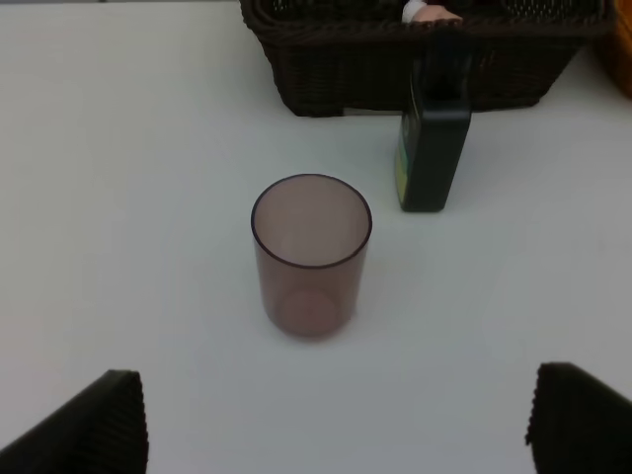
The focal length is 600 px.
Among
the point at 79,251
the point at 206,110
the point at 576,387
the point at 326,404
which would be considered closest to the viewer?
the point at 576,387

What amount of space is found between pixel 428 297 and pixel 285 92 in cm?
22.2

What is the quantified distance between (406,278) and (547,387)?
0.326 meters

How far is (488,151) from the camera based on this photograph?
0.527m

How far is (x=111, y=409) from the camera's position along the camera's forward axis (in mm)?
104

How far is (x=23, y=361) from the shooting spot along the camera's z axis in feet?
1.278

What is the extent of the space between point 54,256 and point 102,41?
0.883ft

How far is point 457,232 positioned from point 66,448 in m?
0.407

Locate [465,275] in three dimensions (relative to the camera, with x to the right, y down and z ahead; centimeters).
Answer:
(10.7, 2.6, 44.4)

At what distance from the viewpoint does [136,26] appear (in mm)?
627

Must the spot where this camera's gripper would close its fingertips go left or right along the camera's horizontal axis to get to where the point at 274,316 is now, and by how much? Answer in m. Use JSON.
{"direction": "left", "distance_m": 0.035}

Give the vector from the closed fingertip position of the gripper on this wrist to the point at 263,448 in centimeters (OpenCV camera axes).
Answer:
(-3.8, 9.5, 23.6)

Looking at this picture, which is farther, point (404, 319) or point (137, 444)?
point (404, 319)

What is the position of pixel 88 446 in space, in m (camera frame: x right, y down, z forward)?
(-0.037, 0.033, 0.096)

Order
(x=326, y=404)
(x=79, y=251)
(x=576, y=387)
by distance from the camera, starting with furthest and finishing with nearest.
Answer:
(x=79, y=251)
(x=326, y=404)
(x=576, y=387)

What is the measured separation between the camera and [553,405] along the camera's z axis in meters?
0.113

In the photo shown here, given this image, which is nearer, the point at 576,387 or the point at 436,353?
the point at 576,387

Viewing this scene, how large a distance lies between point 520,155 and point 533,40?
0.099 meters

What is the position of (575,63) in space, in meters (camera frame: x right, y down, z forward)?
(0.257, -0.178, 0.612)

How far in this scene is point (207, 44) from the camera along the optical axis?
611 mm

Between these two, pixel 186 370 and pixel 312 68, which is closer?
pixel 186 370

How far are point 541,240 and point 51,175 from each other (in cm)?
39.4

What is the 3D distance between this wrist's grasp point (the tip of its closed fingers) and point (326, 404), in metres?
0.265

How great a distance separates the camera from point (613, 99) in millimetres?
579

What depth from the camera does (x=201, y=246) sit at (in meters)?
0.452

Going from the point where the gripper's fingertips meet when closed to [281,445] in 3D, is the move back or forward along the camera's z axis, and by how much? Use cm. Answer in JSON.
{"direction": "forward", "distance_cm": 23.7}

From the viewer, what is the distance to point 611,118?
55.9cm
